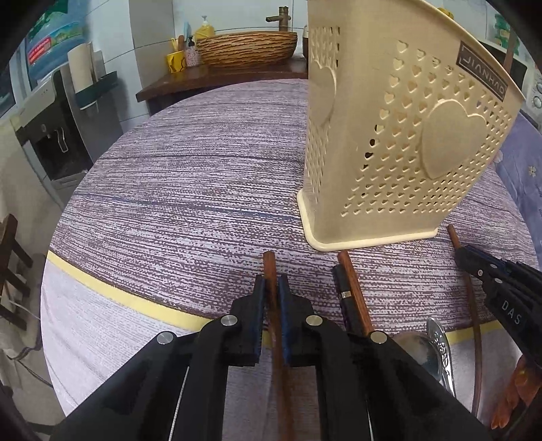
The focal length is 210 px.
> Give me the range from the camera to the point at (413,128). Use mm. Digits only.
66
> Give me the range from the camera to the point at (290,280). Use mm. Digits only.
132
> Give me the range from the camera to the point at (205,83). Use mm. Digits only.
530
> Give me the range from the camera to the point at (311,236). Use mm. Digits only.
147
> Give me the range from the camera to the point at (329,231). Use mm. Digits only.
133
